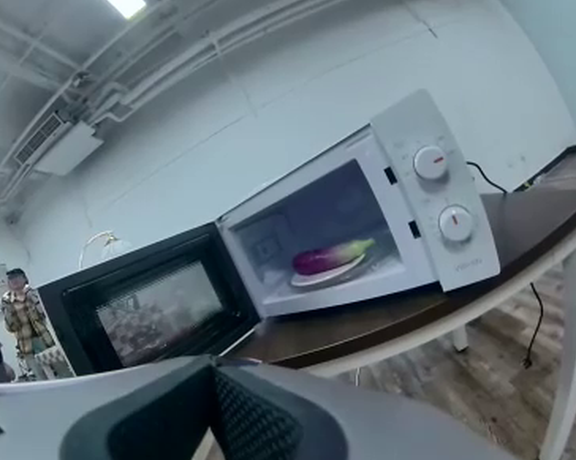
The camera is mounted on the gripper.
1. From this vantage point, how far off is point (329, 158) in feet? Return JSON.
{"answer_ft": 1.2}
2. Is an eggplant in the frame? Return JSON.
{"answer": true}
3. Find the depth of point (32, 234). Measure in feet. Return JSON.
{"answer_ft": 8.1}
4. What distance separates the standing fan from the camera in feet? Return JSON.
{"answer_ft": null}
